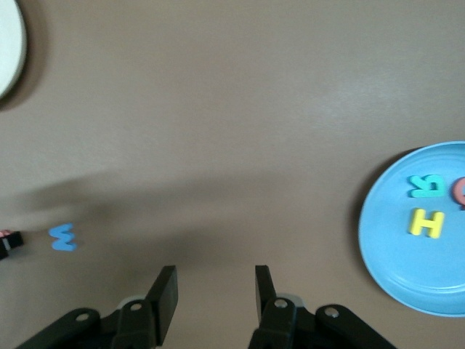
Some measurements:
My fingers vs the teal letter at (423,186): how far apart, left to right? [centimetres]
Right by 23.0cm.
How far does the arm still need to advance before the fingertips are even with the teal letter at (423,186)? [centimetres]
15.8cm.
